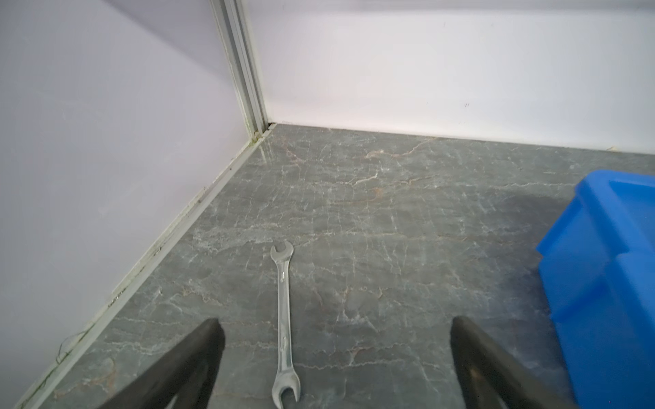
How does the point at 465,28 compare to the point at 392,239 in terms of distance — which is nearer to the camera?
the point at 392,239

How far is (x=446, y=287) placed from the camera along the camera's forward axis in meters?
0.217

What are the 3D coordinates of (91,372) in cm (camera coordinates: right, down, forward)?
(-19.2, 12.8, 18.4)

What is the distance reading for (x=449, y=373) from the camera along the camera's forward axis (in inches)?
6.77

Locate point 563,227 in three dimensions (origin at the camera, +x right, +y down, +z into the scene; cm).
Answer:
(19.3, 2.1, 19.2)

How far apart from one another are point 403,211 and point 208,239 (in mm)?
237

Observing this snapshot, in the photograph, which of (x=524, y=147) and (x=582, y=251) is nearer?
(x=582, y=251)

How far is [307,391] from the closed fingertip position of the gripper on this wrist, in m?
0.110

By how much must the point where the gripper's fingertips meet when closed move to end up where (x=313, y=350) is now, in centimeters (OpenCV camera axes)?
(-1.4, 6.2, 9.2)

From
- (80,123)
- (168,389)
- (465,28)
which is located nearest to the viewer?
(168,389)

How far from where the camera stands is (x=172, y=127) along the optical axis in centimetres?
32.4

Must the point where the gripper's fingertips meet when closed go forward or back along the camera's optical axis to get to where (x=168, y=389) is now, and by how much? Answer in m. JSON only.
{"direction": "back", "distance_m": 0.029}

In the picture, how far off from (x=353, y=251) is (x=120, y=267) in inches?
11.05

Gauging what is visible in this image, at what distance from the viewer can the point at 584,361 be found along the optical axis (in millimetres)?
150

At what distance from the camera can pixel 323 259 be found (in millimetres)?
245

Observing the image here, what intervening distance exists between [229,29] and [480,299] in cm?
49.8

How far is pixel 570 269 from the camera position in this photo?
176 millimetres

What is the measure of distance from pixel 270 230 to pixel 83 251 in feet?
0.628

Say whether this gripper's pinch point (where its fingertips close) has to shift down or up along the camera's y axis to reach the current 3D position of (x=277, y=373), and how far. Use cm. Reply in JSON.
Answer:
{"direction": "down", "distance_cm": 7.1}

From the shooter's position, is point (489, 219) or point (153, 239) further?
point (153, 239)

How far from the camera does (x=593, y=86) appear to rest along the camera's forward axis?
339 mm

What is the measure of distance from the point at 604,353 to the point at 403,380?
0.121m

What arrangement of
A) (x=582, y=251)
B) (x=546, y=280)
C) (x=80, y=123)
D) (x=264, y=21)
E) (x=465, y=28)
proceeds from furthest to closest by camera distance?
(x=264, y=21) → (x=465, y=28) → (x=80, y=123) → (x=546, y=280) → (x=582, y=251)

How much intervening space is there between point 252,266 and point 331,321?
100mm

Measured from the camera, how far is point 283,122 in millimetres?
500

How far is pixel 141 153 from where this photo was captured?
11.35 inches

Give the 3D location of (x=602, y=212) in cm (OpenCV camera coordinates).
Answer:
(17.0, 0.6, 14.5)
